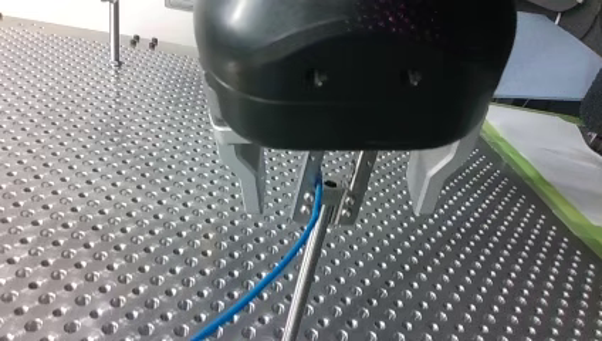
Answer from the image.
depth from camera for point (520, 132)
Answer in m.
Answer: It's 0.742m away.
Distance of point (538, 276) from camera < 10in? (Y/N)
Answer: N
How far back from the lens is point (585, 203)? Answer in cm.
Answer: Somewhere near 54.2cm.
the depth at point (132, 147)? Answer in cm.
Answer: Around 42.8cm.
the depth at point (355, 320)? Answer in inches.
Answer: The camera is 11.6in from point (355, 320).
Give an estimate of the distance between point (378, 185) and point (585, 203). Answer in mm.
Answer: About 283mm, straight-line.
